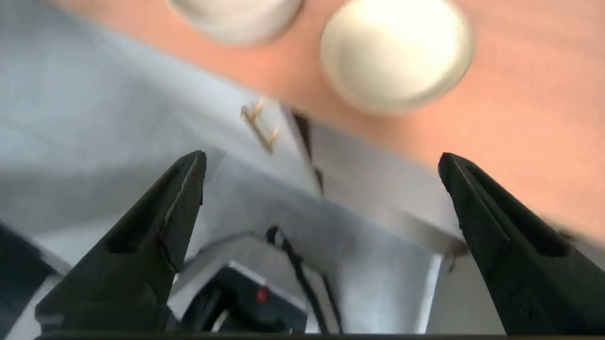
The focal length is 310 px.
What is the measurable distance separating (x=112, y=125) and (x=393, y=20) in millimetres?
622

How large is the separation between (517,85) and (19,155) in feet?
2.47

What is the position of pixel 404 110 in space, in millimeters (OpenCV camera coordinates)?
(94, -53, 282)

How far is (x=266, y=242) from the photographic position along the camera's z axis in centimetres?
85.8

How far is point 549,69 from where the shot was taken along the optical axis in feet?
0.94

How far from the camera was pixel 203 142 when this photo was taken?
3.308 ft

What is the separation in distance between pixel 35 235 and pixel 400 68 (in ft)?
2.61

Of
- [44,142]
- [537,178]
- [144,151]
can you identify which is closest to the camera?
[537,178]

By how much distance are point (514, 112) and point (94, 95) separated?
68.0cm

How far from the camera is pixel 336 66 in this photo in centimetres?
31.1

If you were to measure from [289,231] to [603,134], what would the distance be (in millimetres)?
879

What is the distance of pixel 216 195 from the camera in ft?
3.72

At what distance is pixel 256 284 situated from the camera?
0.80m

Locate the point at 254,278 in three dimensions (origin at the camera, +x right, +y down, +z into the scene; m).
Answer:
(-0.120, 0.282, 0.799)

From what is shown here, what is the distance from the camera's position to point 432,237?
2.709 feet

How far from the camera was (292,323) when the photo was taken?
75.5 centimetres

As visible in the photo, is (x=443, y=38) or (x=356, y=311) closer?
(x=443, y=38)

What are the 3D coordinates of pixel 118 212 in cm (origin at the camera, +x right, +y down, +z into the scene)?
(-49.5, 11.8, 83.4)

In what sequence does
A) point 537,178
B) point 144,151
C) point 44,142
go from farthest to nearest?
point 144,151, point 44,142, point 537,178

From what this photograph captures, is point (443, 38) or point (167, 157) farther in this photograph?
point (167, 157)

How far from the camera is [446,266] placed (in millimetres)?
783

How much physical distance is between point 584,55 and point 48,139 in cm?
79.1

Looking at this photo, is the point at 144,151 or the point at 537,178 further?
the point at 144,151
